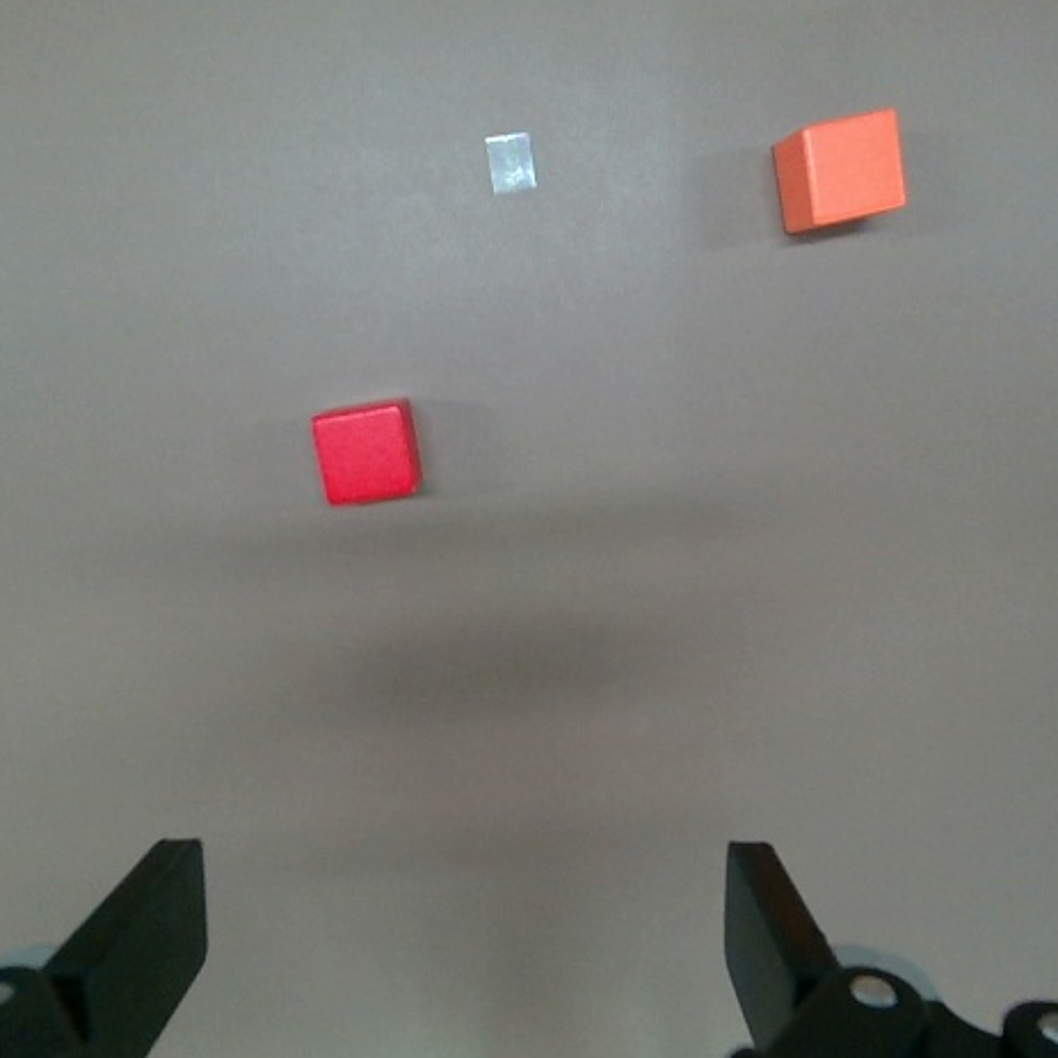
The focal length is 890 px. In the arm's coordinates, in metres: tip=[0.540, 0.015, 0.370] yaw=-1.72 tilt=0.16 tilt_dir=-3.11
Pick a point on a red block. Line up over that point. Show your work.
Red block: at (366, 449)
Where the gripper would land: (487, 482)
Error right in the image ~ -0.063 m
Error up in the image ~ 0.030 m
Image right, in the arm's axes = (cos(yaw), sin(yaw)) = (cos(-1.72), sin(-1.72)) = (-0.149, -0.989)
Image up, in the arm's axes = (-sin(yaw), cos(yaw)) = (0.989, -0.149)
Move = error right * image right + error up * image up = -0.063 * (-0.149, -0.989) + 0.030 * (0.989, -0.149) = (0.039, 0.058) m
New position = tip + move = (0.540, 0.015) + (0.039, 0.058) = (0.579, 0.073) m
Distance to move = sqrt(0.039**2 + 0.058**2) = 0.070 m
Lined up to begin with (within 0.02 m)? 0.070 >= 0.02, so no
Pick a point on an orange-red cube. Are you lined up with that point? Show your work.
Orange-red cube: at (839, 170)
Where the gripper would land: (487, 482)
Error right in the image ~ 0.184 m
Error up in the image ~ 0.166 m
Image right, in the arm's axes = (cos(yaw), sin(yaw)) = (cos(-1.72), sin(-1.72)) = (-0.149, -0.989)
Image up, in the arm's axes = (-sin(yaw), cos(yaw)) = (0.989, -0.149)
Move = error right * image right + error up * image up = 0.184 * (-0.149, -0.989) + 0.166 * (0.989, -0.149) = (0.137, -0.207) m
New position = tip + move = (0.540, 0.015) + (0.137, -0.207) = (0.677, -0.192) m
Distance to move = sqrt(0.137**2 + (-0.207)**2) = 0.248 m
Lined up (within 0.02 m)? 0.248 >= 0.02, so no
